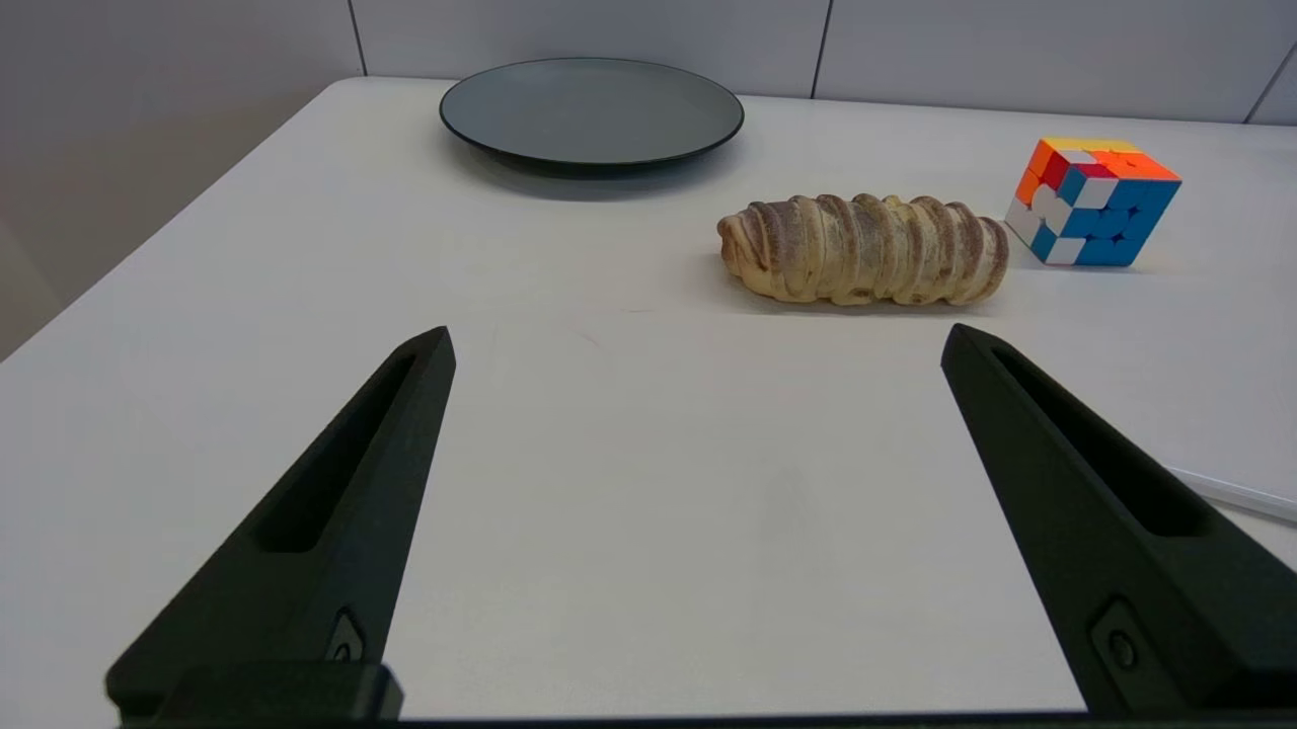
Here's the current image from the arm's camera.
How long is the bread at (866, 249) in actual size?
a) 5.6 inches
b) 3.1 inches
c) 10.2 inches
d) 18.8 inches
a
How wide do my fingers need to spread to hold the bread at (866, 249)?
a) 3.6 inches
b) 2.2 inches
b
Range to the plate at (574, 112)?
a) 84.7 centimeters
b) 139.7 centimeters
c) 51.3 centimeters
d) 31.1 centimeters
c
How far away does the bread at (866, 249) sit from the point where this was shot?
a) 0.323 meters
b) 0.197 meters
a
